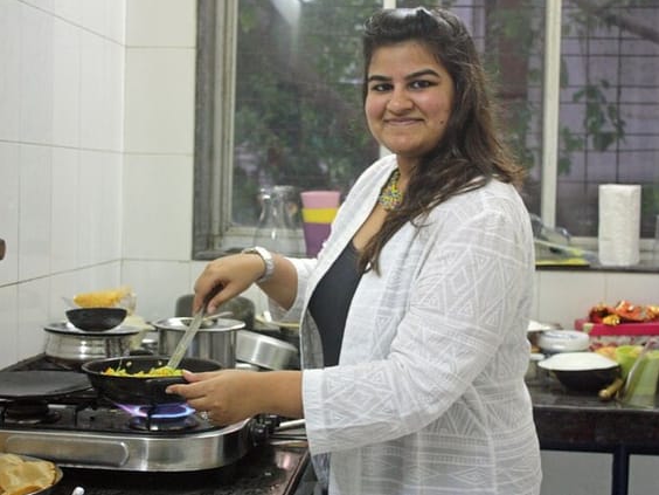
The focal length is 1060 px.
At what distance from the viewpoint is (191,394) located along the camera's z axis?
1402mm

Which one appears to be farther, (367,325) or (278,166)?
(278,166)

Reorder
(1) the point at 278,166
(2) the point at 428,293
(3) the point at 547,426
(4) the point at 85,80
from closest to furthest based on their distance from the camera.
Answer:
(2) the point at 428,293 → (3) the point at 547,426 → (4) the point at 85,80 → (1) the point at 278,166

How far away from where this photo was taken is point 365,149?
3.15 m

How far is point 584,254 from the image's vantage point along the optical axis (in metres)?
2.92

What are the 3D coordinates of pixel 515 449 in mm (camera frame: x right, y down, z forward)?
(271, 294, 1543)

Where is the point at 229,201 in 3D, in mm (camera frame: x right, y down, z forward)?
(-300, -137, 3197)

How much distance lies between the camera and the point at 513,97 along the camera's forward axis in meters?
3.07

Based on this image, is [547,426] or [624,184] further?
[624,184]

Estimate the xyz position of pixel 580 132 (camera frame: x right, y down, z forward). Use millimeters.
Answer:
(720, -329, 3053)

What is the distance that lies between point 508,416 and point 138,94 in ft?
6.00

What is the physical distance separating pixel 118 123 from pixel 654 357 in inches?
62.2

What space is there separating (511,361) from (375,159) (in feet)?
5.47

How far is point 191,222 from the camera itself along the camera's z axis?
10.0 ft

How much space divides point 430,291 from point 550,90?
1.77 metres

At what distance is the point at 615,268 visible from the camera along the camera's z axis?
288cm

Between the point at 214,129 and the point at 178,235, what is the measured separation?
1.10 feet

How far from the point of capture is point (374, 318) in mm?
1514

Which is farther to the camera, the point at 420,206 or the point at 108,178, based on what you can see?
the point at 108,178

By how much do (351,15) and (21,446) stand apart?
6.11 ft

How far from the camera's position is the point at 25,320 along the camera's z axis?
2.30 meters

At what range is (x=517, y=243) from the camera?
1.45 m

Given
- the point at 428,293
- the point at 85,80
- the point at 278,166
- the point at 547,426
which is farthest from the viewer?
the point at 278,166
